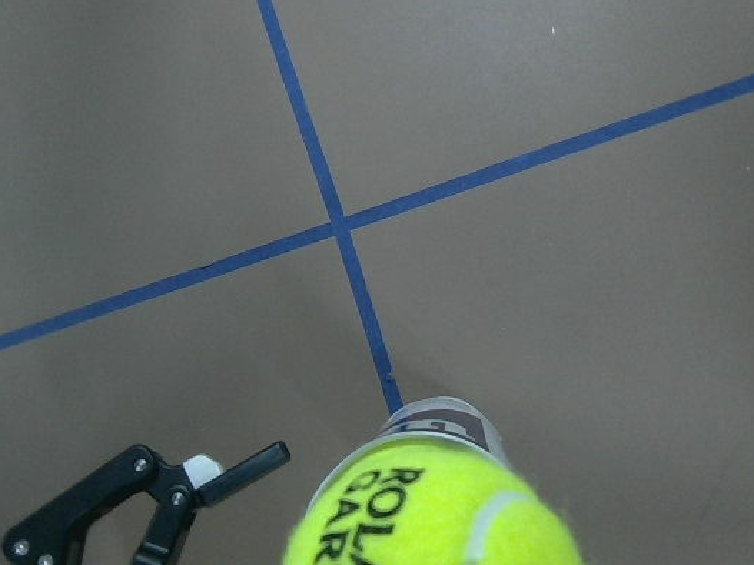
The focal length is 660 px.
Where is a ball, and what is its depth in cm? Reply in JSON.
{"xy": [425, 535], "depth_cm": 12.6}
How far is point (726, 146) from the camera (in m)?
0.409
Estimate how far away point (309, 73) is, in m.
0.448
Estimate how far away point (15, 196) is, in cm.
46.6
